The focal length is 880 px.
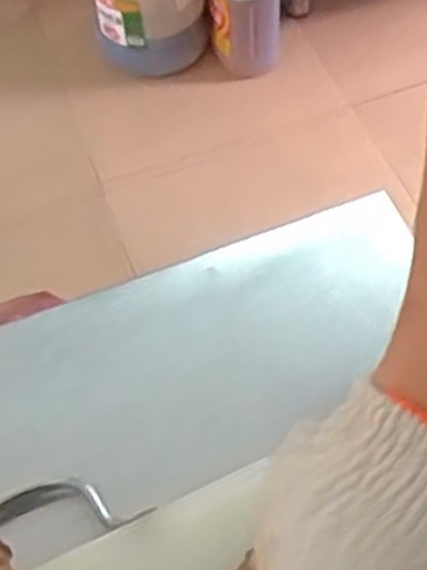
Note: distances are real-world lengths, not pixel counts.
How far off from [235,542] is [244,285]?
0.149m

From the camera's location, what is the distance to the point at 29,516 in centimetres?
48.3

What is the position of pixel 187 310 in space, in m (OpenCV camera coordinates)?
(-0.015, 0.014, 0.533)

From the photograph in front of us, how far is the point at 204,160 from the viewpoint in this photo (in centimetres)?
159.5

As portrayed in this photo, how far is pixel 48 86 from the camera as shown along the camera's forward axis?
1698 mm

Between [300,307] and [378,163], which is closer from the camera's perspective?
[300,307]

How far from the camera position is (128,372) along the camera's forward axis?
20.70 inches

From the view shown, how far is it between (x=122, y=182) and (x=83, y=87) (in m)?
0.252

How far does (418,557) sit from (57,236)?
4.275 ft

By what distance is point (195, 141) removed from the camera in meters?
1.611

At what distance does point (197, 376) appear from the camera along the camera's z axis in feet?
1.733

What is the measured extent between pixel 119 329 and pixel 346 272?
139mm

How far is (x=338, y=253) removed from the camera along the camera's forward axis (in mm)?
544

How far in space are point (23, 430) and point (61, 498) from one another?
46mm

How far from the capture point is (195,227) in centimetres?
156.8

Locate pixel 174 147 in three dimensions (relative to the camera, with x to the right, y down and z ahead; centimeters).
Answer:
(-7.2, -25.0, 160.1)

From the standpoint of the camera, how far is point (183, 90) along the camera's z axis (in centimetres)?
169.2

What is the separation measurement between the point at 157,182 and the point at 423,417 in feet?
4.265

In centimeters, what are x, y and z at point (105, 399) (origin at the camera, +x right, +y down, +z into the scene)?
(-6.0, 6.3, 52.2)
